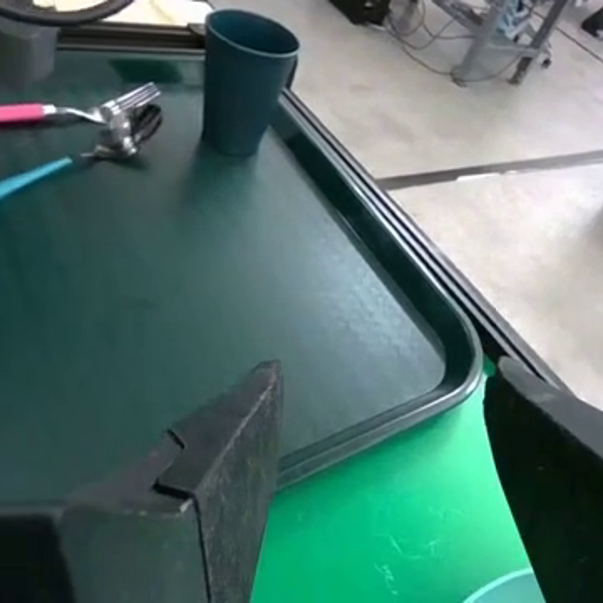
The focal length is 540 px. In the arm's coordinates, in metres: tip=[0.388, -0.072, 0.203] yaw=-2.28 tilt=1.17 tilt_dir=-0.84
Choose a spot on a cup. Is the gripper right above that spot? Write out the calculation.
Cup: pixel (250, 64)
Going straight down, the gripper lands: below the image
Offset right in the image ≈ -0.060 m
Offset up in the image ≈ 0.390 m
Image right, in the arm's axes = (cos(yaw), sin(yaw)) = (cos(-2.28), sin(-2.28)) = (-0.651, -0.759)
Image up, in the arm's axes = (-sin(yaw), cos(yaw)) = (0.759, -0.651)
Move = offset right * image right + offset up * image up = -0.060 * (-0.651, -0.759) + 0.390 * (0.759, -0.651) = (0.335, -0.208) m
Target = tip + move = (0.388, -0.072) + (0.335, -0.208) = (0.723, -0.280) m
Distance to move = sqrt(0.335^2 + (-0.208)^2) = 0.394 m
Lined up (within 0.02 m)? 0.394 >= 0.02, so no
